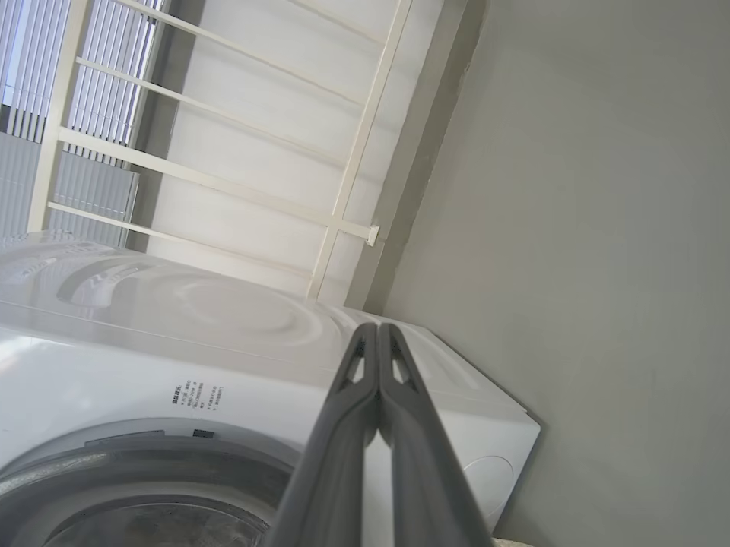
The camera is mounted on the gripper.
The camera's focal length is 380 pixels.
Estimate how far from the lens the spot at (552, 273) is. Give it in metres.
0.604

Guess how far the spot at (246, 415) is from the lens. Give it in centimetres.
38.5

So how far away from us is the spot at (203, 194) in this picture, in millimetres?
1121

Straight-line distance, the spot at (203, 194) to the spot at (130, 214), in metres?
0.216

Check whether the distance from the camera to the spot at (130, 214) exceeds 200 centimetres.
No

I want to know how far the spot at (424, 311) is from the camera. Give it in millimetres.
961

